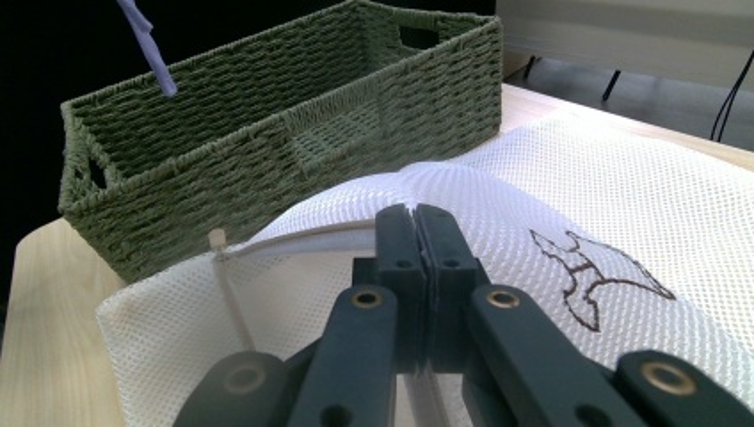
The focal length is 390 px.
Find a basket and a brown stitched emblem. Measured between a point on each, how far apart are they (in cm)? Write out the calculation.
Basket: pixel (315, 104), depth ≈ 28.7 cm
Brown stitched emblem: pixel (587, 276), depth ≈ 16.4 cm
Offset across the image ≈ 17.4 cm
Depth offset = 28.7 − 16.4 = 12.3 cm
Straight-line distance = √(offset across the image² + depth offset²) = √(17.4² + 12.3²) = 21.3 cm
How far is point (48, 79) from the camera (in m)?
0.702
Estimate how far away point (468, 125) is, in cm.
38.7
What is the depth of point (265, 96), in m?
0.515
